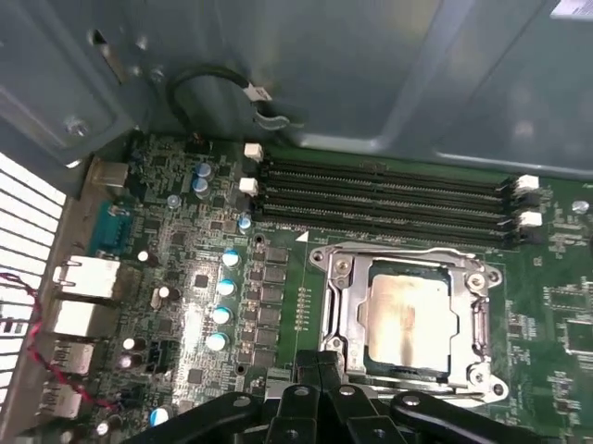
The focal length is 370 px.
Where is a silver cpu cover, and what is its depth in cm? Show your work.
Position in the image: (417, 323)
Endpoints: (322, 319), (488, 329)
Span in pixels = √((488 - 322)² + (329 - 319)²) = 166 px
Real span ≈ 8.3 cm
Distance = focal length × real span / span in pixels = 370 × 8.3 / 166 = 18.5 cm
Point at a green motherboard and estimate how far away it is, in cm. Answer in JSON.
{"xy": [540, 305], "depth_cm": 19.1}
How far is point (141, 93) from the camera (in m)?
0.16
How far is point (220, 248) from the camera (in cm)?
19.5
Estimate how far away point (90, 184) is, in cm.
17.7
